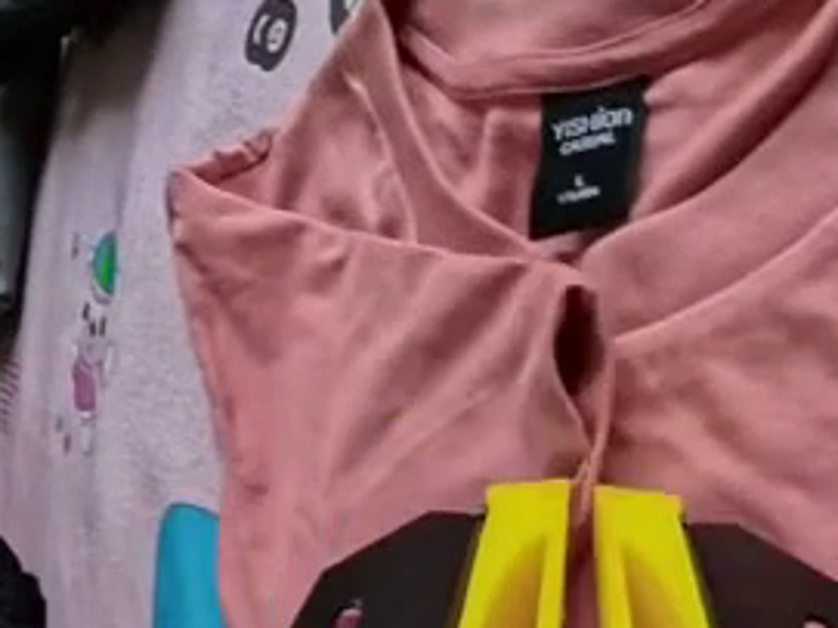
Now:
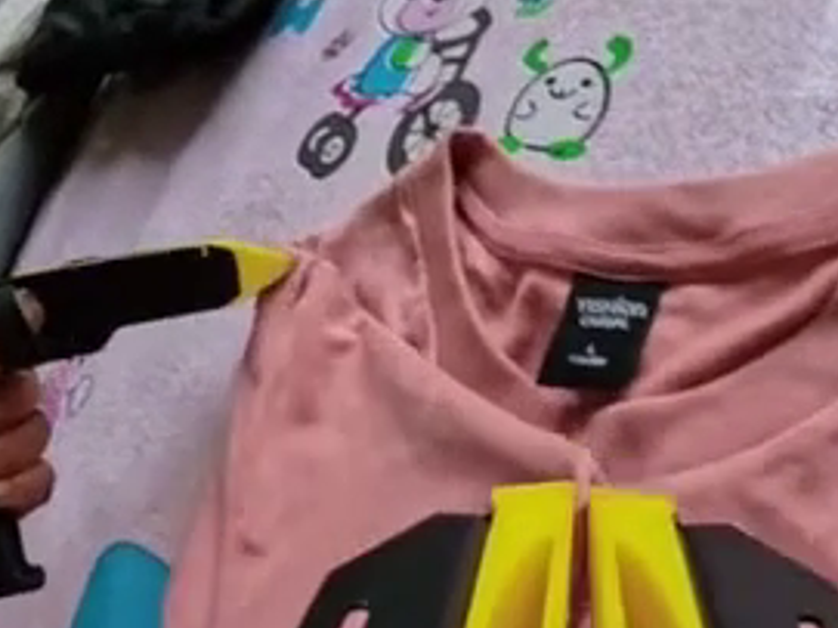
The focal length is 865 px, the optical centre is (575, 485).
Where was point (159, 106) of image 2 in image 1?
[114, 50]
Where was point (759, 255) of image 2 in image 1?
[747, 9]
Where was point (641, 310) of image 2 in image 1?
[627, 117]
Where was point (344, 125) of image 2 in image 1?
[282, 5]
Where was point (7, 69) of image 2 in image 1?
out of view
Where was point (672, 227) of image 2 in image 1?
[637, 6]
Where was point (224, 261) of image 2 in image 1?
moved
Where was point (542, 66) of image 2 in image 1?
out of view
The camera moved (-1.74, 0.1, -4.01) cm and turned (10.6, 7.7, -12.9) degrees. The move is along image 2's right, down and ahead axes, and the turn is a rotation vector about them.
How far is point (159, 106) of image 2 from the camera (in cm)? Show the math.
In image 1: (114, 50)
Lens distortion: too large to triangulate
Depth by eye: about 53.8 cm
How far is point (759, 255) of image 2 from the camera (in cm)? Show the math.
In image 1: (747, 9)
Lens distortion: too large to triangulate
Depth by eye: about 20.8 cm
